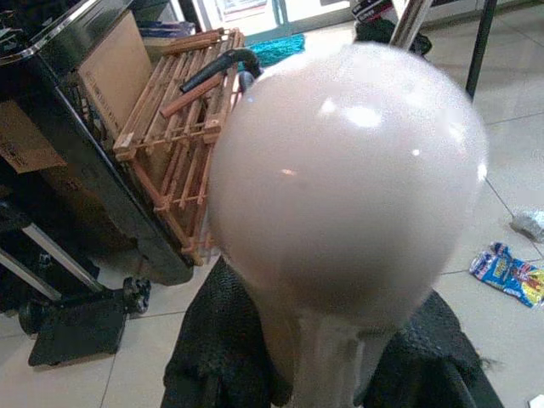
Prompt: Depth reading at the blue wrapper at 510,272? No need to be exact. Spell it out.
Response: thirty-two inches

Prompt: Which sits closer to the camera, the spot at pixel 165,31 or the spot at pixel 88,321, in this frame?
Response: the spot at pixel 88,321

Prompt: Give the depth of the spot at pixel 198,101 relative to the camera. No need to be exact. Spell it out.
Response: thirty-one inches

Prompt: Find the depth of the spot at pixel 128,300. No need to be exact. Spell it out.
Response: thirty-six inches

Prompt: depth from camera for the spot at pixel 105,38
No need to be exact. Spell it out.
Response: thirty-three inches

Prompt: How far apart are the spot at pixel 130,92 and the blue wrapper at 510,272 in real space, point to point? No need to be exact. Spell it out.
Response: forty inches

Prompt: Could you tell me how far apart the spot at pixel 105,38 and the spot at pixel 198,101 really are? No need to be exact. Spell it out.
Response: eleven inches

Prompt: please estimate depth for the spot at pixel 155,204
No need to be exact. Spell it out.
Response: thirty-three inches

